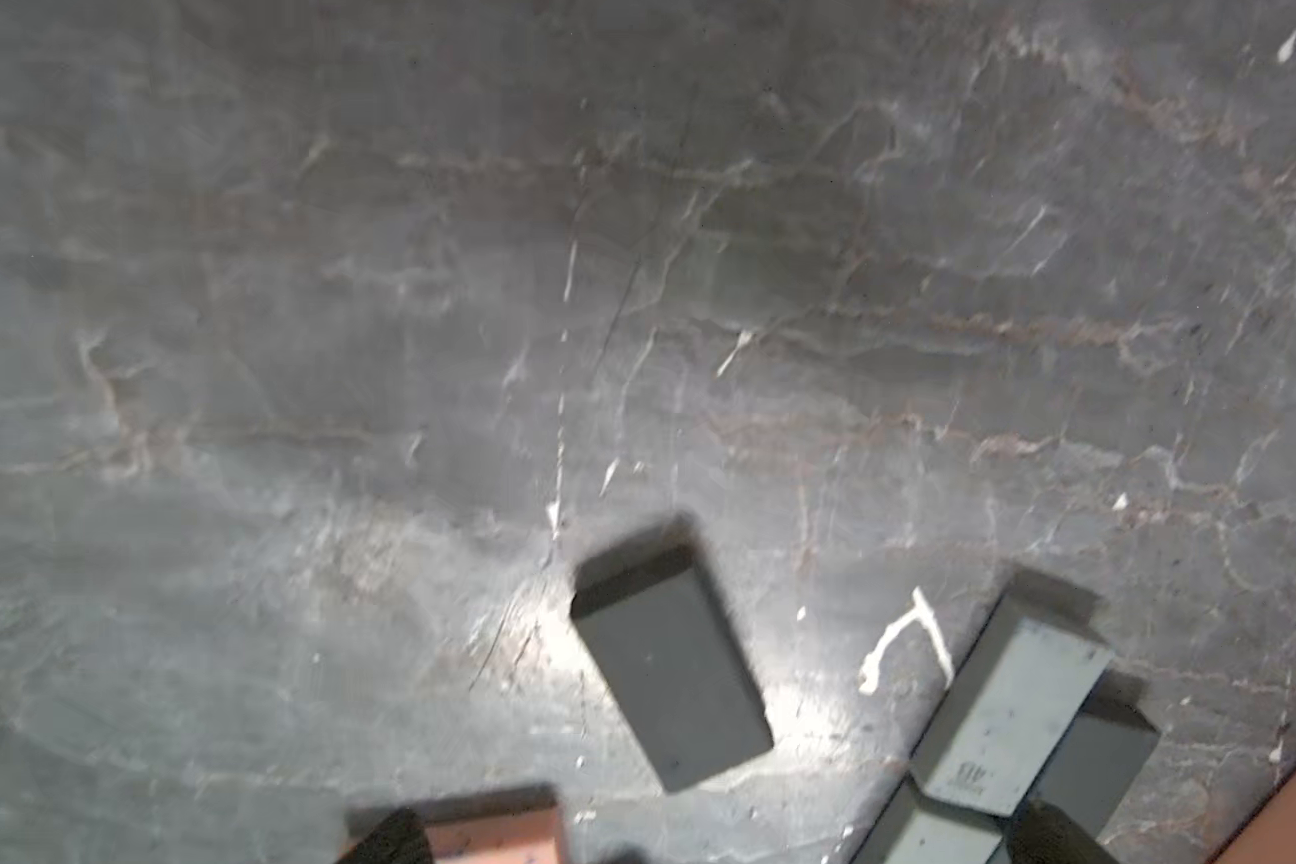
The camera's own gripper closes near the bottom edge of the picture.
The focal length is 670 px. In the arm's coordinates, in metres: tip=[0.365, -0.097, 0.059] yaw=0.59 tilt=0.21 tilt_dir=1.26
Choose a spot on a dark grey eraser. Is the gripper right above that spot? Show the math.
Dark grey eraser: pixel (648, 619)
Where the gripper would land: (691, 692)
Offset right in the picture ≈ -0.007 m
Offset up in the picture ≈ 0.016 m
Picture right, in the arm's axes = (cos(yaw), sin(yaw)) = (cos(0.59), sin(0.59)) = (0.831, 0.556)
Picture up, in the arm's axes = (-sin(yaw), cos(yaw)) = (-0.556, 0.831)
Move = offset right × picture right + offset up × picture up = -0.007 × (0.831, 0.556) + 0.016 × (-0.556, 0.831) = (-0.015, 0.009) m
Target = tip + move = (0.365, -0.097) + (-0.015, 0.009) = (0.350, -0.088) m
Length of the move = √((-0.015)² + 0.009²) = 0.017 m
Lined up (within 0.02 m)? 0.017 < 0.02, so yes
